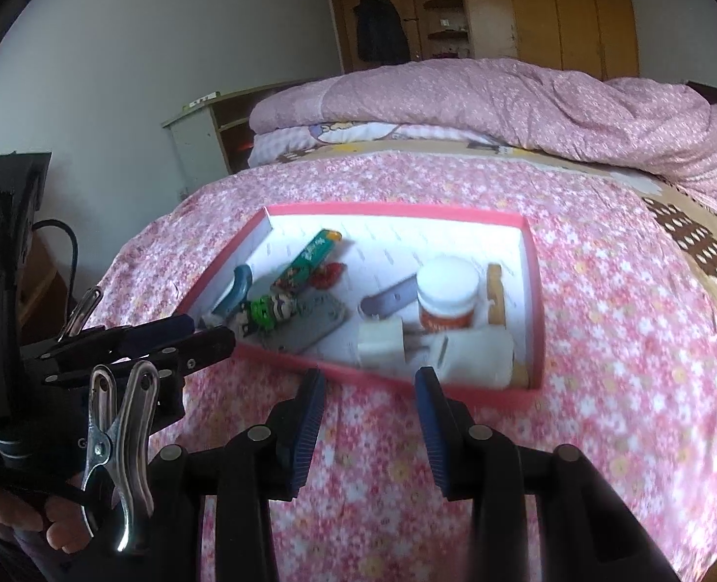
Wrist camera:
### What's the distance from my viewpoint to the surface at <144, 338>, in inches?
5.9 inches.

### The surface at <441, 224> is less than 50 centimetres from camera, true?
Yes.

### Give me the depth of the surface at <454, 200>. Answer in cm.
34.3 centimetres.

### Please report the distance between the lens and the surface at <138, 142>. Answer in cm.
107.8 centimetres.

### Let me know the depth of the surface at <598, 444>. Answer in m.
0.120 metres.

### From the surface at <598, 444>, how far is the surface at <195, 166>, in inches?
68.0 inches.

